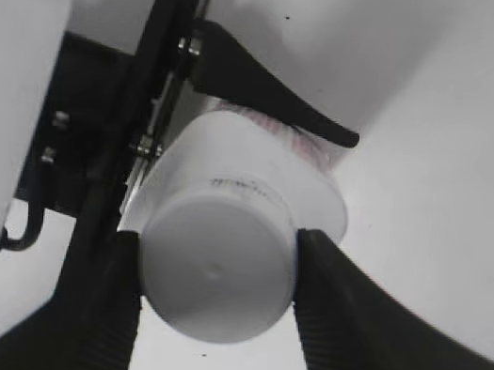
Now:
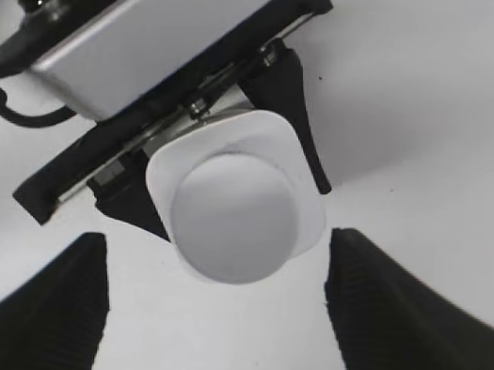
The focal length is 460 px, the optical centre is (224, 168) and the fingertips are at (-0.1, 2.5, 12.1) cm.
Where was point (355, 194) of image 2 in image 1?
[390, 125]
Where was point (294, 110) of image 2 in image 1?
[255, 82]
